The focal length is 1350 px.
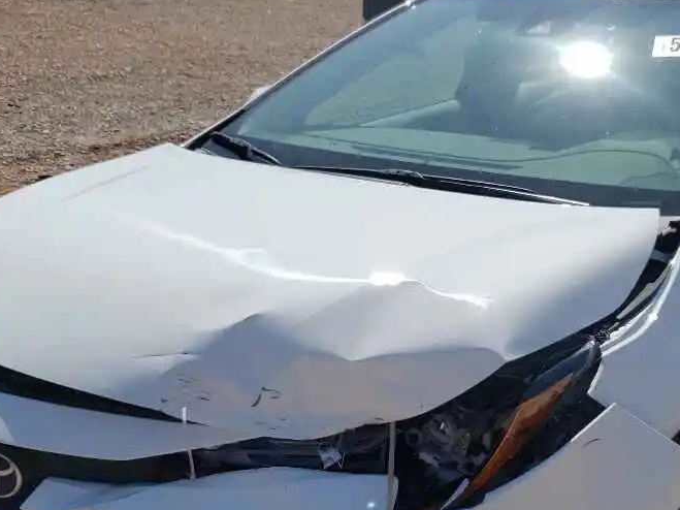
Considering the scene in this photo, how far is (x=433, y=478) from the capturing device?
249cm

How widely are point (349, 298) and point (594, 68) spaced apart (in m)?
1.42

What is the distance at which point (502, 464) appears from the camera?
249 centimetres

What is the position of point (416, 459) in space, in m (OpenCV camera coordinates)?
(0.14, 0.38, 2.51)

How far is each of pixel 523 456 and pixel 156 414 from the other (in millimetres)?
691

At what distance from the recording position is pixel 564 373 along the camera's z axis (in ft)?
8.55

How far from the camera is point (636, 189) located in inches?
129

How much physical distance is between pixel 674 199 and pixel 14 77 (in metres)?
10.3

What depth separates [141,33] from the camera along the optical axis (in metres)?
17.1

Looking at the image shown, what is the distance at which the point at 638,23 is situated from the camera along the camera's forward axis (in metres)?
3.89

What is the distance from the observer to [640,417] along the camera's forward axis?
8.67ft

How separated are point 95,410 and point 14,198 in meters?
1.17

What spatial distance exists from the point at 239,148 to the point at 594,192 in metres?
1.15

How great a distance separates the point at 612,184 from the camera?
3327mm

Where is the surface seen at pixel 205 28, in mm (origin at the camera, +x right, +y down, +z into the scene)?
(-1753, -2995, 18169)

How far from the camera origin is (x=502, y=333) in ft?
8.50

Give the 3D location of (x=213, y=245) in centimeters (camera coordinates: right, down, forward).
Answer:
(-28, -2, 305)
